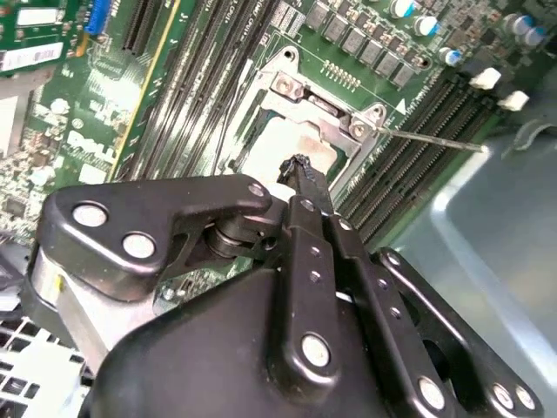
1. Along the viewing direction, how far away is the spot at (278, 325)? Tell me briefly.
7.1 cm from the camera.
2. What's the distance to the cpu @ (276, 144) from the camera position? Tell me briefly.
18.9 cm, roughly.
3. please estimate depth for the spot at (156, 95)
Tell me briefly.
Somewhere near 17.2 cm.
4. Is the spot at (259, 246) nearer to the camera than the spot at (220, 104), or the other way round? Tell me briefly.
Going with the spot at (259, 246).
